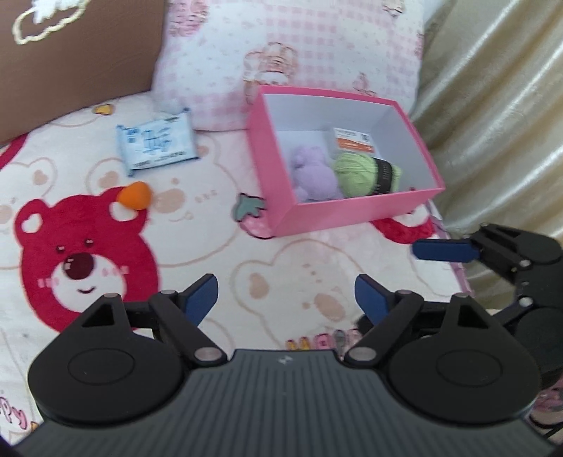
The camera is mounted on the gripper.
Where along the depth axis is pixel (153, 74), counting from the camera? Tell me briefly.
That's 37.3 centimetres.
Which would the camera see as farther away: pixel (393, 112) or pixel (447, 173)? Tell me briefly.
The farther one is pixel (447, 173).
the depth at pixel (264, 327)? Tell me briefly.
About 31.7 centimetres from the camera.
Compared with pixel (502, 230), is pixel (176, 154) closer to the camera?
no
